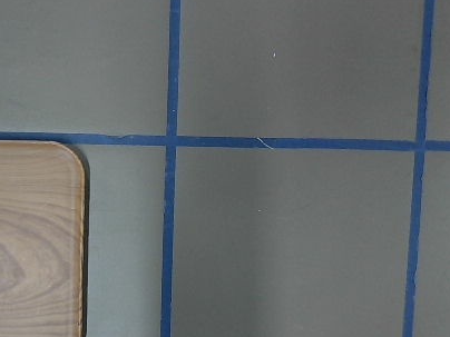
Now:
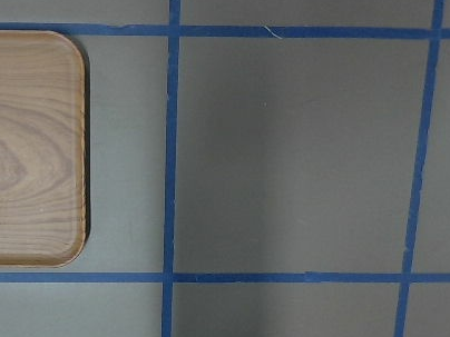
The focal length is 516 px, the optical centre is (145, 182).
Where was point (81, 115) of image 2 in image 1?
[81, 220]
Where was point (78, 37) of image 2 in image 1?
[79, 146]
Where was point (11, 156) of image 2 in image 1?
[10, 259]
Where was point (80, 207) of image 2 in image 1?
[77, 310]
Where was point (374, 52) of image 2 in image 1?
[363, 163]
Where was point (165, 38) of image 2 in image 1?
[162, 147]
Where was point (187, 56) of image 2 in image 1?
[184, 164]
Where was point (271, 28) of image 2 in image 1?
[263, 139]
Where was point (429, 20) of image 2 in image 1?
[413, 133]
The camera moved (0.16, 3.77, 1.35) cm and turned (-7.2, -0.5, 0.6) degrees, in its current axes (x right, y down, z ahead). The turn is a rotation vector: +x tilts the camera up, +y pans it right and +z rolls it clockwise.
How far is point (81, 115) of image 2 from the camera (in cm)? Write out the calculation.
Match in image 1: (81, 220)
Lens distortion: small
Corrected for the turn = (81, 220) rotated by (7.2, 0.5, -0.6) degrees = (86, 156)
Shift in y = 156 − 115 = 41 px
Pixels from centre = 156 − 182 = -26 px
Depth = (focal length × move down − pixels from centre × move ahead) ÷ shift = (516 × 3.77 − (-26) × 1.35) ÷ 41 = (1945.32 − (-35.1)) ÷ 41 = 1980.42 ÷ 41 = 48.3 cm
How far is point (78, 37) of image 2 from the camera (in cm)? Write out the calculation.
Match in image 1: (79, 146)
Lens distortion: small
Corrected for the turn = (79, 146) rotated by (7.2, 0.5, -0.6) degrees = (82, 81)
Shift in y = 81 − 37 = 44 px
Pixels from centre = 81 − 182 = -101 px
Depth = (focal length × move down − pixels from centre × move ahead) ÷ shift = (516 × 3.77 − (-101) × 1.35) ÷ 44 = (1945.32 − (-136.35)) ÷ 44 = 2081.67 ÷ 44 = 47.3 cm
